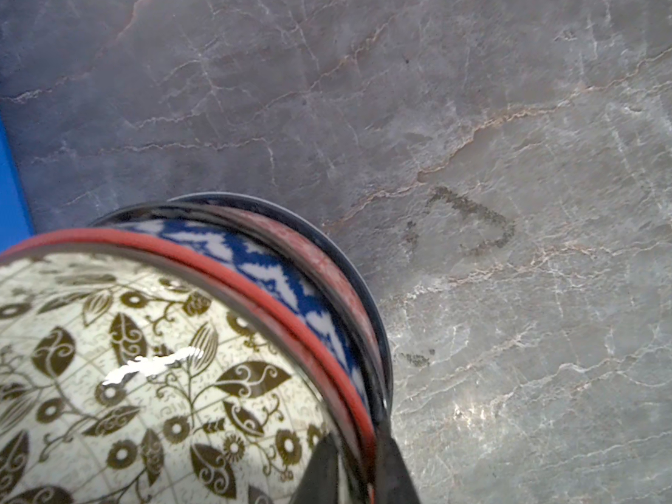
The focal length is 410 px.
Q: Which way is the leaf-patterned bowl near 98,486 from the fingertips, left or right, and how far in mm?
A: left: 80 millimetres
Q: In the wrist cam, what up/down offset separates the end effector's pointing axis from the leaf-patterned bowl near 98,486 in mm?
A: down: 39 millimetres
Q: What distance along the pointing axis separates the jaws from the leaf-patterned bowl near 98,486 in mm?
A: approx. 20 millimetres
